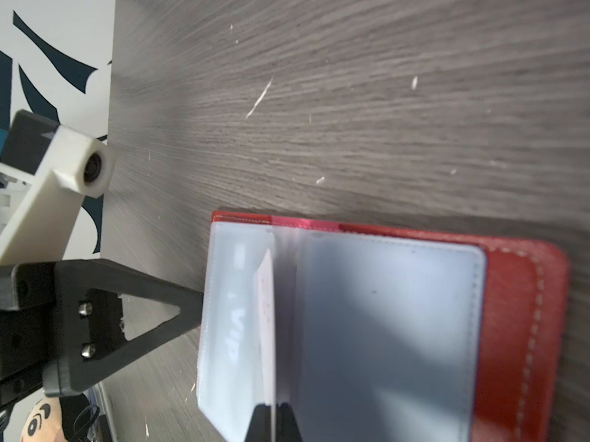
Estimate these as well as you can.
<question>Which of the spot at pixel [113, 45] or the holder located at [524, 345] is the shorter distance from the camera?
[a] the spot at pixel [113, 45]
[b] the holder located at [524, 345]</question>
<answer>[b] the holder located at [524, 345]</answer>
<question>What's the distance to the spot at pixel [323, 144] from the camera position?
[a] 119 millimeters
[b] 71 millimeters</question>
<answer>[a] 119 millimeters</answer>
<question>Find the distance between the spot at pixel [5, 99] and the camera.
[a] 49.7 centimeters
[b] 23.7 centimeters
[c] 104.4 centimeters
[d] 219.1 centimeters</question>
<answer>[a] 49.7 centimeters</answer>
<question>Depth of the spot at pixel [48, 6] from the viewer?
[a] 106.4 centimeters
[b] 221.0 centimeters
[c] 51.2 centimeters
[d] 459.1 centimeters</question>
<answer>[c] 51.2 centimeters</answer>
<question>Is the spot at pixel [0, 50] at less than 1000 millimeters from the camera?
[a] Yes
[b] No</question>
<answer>[a] Yes</answer>
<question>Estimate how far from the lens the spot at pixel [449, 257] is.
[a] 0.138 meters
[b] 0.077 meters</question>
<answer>[b] 0.077 meters</answer>
